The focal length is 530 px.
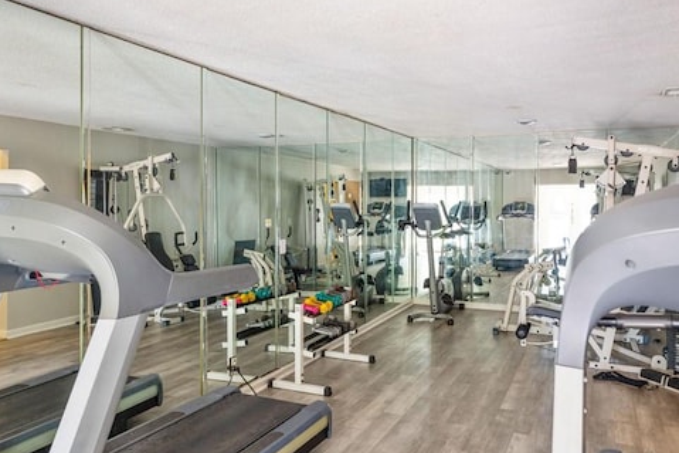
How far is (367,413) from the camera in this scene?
3.54 metres

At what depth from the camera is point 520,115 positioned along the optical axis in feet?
17.2

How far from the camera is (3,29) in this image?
8.58 ft

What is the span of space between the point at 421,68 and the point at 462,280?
4.56 m

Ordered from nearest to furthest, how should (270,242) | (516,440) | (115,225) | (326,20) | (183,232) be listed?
1. (115,225)
2. (326,20)
3. (516,440)
4. (183,232)
5. (270,242)

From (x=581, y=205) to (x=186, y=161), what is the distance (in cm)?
530

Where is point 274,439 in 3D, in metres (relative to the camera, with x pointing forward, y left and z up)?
(2.56, 0.31, -1.02)

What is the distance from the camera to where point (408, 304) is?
7.37 meters

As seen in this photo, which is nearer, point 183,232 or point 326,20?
point 326,20

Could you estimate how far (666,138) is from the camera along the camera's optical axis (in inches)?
241

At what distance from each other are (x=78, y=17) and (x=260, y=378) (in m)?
2.73

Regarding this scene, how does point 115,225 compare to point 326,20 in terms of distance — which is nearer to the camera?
point 115,225

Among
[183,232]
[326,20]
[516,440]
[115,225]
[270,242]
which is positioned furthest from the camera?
[270,242]

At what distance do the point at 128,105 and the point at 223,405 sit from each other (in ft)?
6.02

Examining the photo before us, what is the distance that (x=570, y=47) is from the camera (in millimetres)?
2930

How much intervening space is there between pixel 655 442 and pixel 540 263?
288 centimetres

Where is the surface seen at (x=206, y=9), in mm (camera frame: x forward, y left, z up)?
(2438, 607, 992)

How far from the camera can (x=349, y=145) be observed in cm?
592

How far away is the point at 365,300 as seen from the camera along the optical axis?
6.28 m

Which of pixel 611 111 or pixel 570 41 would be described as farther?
pixel 611 111

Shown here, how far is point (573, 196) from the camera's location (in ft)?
22.8

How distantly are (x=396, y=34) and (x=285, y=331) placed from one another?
9.39ft

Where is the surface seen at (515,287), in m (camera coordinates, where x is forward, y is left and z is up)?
(5.70, -1.92, -0.66)
